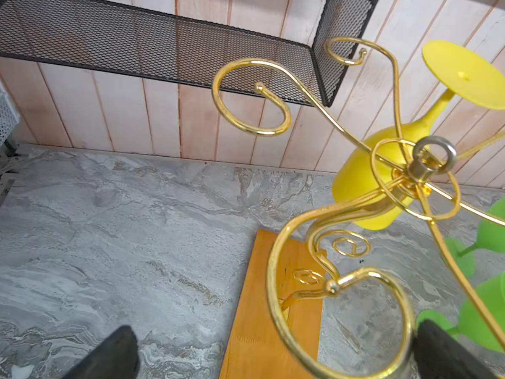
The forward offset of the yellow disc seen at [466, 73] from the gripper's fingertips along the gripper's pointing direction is 0.14 m.
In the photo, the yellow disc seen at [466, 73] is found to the right of the gripper.
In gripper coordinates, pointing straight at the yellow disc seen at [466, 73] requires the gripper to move up.
